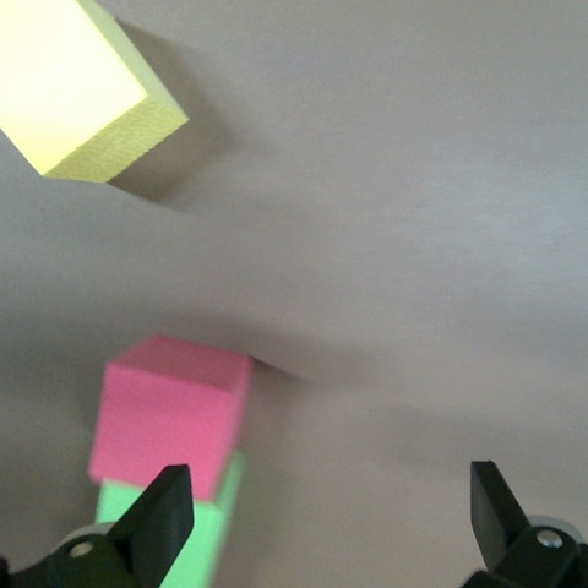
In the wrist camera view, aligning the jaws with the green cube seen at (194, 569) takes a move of 73mm to the left and 82mm down.
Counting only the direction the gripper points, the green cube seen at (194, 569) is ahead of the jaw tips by 60mm.
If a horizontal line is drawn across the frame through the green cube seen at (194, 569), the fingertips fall above it.
